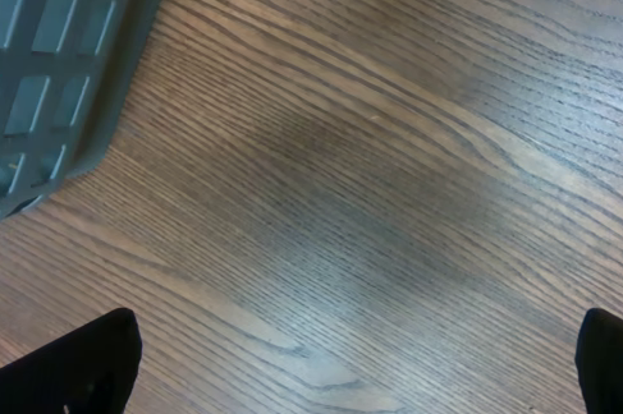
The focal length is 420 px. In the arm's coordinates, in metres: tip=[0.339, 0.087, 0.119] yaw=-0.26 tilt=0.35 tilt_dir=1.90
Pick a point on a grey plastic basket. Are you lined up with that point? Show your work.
Grey plastic basket: at (50, 113)
Going straight down, the gripper lands at: (399, 209)
Gap right in the image ≈ -0.148 m
Gap up in the image ≈ 0.048 m
Image right, in the arm's axes = (cos(yaw), sin(yaw)) = (cos(-0.26), sin(-0.26)) = (0.966, -0.257)
Image up, in the arm's axes = (-sin(yaw), cos(yaw)) = (0.257, 0.966)
Move = gap right * image right + gap up * image up = -0.148 * (0.966, -0.257) + 0.048 * (0.257, 0.966) = (-0.131, 0.084) m
Target = tip + move = (0.339, 0.087) + (-0.131, 0.084) = (0.208, 0.171) m
Distance to move = sqrt((-0.131)^2 + 0.084^2) = 0.156 m
Lined up (within 0.02 m)? 0.156 >= 0.02, so no
